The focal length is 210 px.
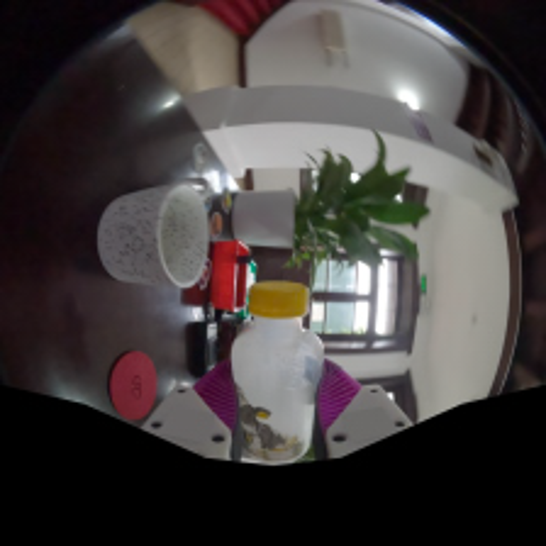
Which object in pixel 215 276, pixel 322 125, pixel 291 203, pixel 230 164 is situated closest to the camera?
pixel 215 276

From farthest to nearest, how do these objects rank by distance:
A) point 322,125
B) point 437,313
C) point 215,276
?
point 437,313 → point 322,125 → point 215,276

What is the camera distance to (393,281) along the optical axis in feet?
11.595

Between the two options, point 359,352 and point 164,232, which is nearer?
point 164,232

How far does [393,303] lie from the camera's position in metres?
3.488

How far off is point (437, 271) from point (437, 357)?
58.42 inches

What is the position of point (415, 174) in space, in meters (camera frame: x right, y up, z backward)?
(1.012, 0.698, -1.143)

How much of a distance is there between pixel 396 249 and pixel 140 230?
542 mm

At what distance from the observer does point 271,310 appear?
4.23 inches

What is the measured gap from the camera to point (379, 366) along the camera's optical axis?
10.071ft

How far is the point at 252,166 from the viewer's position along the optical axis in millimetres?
1370

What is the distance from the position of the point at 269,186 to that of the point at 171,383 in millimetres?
3267

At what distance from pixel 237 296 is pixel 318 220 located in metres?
0.275

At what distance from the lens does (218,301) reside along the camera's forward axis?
405 mm

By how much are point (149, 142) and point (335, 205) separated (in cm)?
42.3

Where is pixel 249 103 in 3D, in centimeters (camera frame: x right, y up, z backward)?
(-13.9, 98.8, -94.8)

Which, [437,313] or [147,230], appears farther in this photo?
[437,313]

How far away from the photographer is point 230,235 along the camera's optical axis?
520 millimetres

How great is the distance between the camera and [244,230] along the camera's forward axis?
0.529m

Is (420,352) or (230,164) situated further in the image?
(420,352)

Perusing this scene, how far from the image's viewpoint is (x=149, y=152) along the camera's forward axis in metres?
0.189

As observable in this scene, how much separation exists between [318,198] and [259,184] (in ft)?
9.631

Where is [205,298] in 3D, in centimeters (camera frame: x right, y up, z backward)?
(-13.0, -5.1, -39.5)
